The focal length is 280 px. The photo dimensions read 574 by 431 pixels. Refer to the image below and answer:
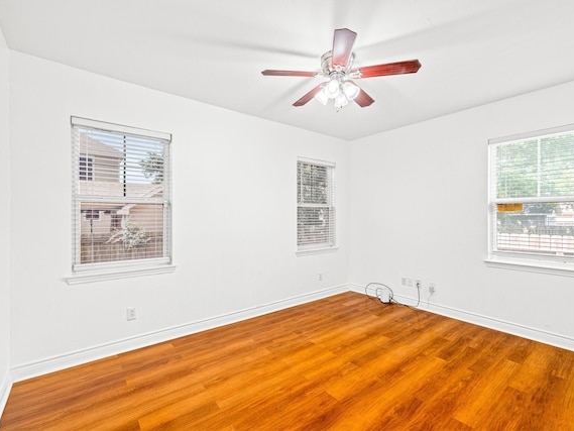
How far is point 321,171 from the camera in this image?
448 cm

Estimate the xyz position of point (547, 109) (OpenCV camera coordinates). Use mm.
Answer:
(2616, -1065, 2806)

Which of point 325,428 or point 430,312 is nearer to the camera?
point 325,428

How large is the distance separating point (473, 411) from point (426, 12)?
8.50ft

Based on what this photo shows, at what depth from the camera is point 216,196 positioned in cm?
326

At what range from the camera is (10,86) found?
7.07 ft

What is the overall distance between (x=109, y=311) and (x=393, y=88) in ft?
11.2

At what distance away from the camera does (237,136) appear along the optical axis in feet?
11.3

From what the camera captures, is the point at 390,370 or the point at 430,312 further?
the point at 430,312

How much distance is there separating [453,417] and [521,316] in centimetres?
186

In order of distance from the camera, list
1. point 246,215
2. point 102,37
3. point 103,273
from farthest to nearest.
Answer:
point 246,215 > point 103,273 > point 102,37

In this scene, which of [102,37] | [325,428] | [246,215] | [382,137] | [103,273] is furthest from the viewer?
[382,137]

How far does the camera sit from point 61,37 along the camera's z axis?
202 cm

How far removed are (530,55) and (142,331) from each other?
417cm

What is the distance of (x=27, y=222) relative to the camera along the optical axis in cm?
221

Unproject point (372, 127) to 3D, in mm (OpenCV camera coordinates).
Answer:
(1247, -1277, 4075)

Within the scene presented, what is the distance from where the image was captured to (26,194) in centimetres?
220

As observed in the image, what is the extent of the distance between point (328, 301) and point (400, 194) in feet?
6.23

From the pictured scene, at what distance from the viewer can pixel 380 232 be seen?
14.2 feet

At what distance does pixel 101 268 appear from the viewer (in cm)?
257

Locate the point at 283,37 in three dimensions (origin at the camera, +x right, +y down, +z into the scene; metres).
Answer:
(-0.02, -1.27, 2.01)

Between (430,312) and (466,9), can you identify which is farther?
(430,312)

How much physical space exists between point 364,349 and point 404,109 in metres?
2.72
